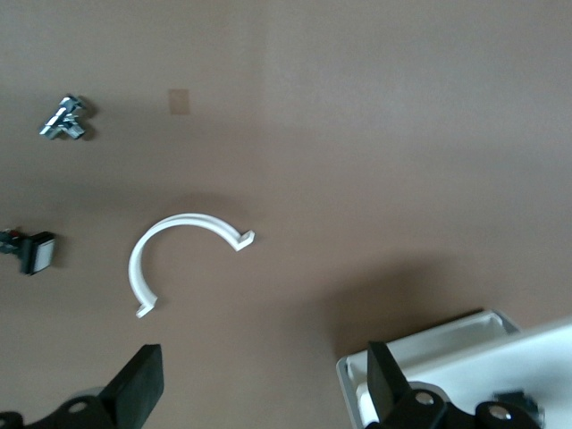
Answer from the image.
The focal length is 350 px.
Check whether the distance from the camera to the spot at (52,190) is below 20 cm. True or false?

False.

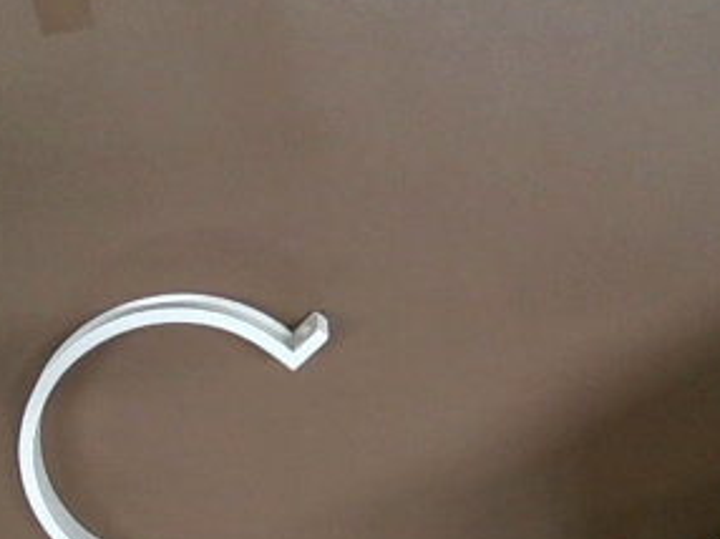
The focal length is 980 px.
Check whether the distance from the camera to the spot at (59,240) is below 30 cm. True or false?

False.

